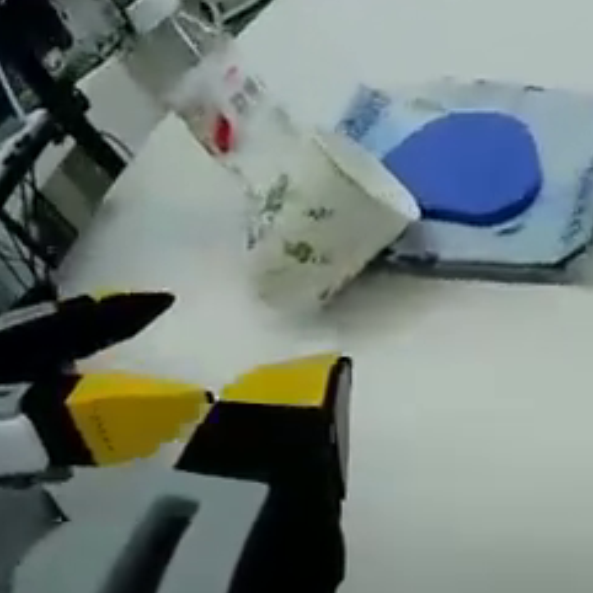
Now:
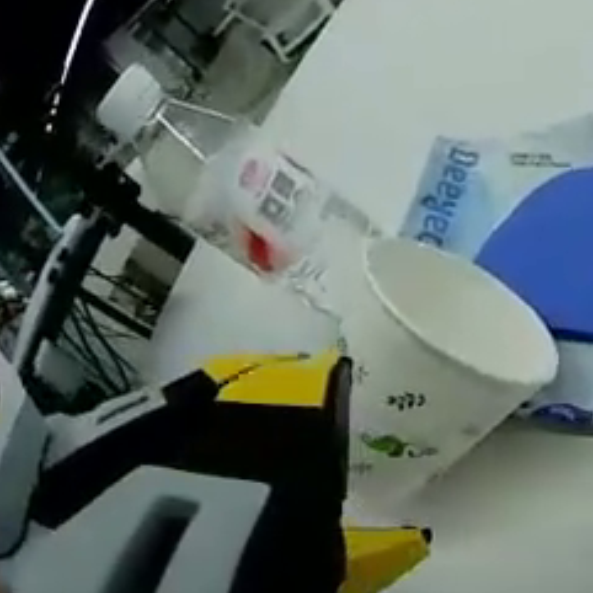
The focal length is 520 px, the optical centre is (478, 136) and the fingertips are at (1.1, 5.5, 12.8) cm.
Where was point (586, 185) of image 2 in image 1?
[460, 124]
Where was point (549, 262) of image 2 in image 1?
[425, 165]
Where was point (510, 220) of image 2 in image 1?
[406, 141]
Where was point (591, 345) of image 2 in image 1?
[445, 221]
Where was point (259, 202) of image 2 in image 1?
[232, 96]
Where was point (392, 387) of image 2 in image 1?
[314, 204]
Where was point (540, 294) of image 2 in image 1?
[415, 185]
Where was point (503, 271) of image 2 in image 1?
[396, 170]
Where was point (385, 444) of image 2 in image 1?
[298, 250]
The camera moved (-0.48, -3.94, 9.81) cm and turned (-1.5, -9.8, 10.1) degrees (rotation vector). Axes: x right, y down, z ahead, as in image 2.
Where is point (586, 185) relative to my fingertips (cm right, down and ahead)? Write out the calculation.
Match in image 1: (460, 124)
Lens distortion: small
With the camera's turn undone = (460, 124) rotated by (1.5, 9.8, -10.1) degrees = (546, 106)
Shift in y = 106 - 185 = -79 px
Pixels from centre = 106 - 136 = -30 px
Depth = (focal length * move down - pixels from centre * move ahead) / shift = (520 * (-3.94) - (-30) * 9.81) / (-79) = (-2048.8 - (-294.3)) / (-79) = -1754.5 / (-79) = 22.2 cm
Right of the camera = (x - centre x) * depth / focal length = (586 - 478) * 22.2 / 520 = 4.6 cm
Down from the camera = (y - centre y) * depth / focal length = (185 - 136) * 22.2 / 520 = 2.1 cm
From the fingertips = (right, down, depth) - fingertips = (4.6, 2.1, 22.2) - (1.1, 5.5, 12.8) = (3.5, -3.4, 9.4) cm
Is that point where the fingertips would close? no
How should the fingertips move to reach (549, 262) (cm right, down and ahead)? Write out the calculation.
Match in image 1: (425, 165)
Lens distortion: small
With the camera's turn undone = (425, 165) rotated by (1.5, 9.8, -10.1) degrees = (518, 152)
Shift in y = 152 - 262 = -110 px
Pixels from centre = 152 - 136 = 16 px
Depth = (focal length * move down - pixels from centre * move ahead) / shift = (520 * (-3.94) - 16 * 9.81) / (-110) = (-2048.8 - 156.96) / (-110) = -2205.76 / (-110) = 20.1 cm
Right of the camera = (x - centre x) * depth / focal length = (549 - 478) * 20.1 / 520 = 2.7 cm
Down from the camera = (y - centre y) * depth / focal length = (262 - 136) * 20.1 / 520 = 4.9 cm
From the fingertips = (right, down, depth) - fingertips = (2.7, 4.9, 20.1) - (1.1, 5.5, 12.8) = (1.6, -0.6, 7.3) cm
Is that point where the fingertips would close? no
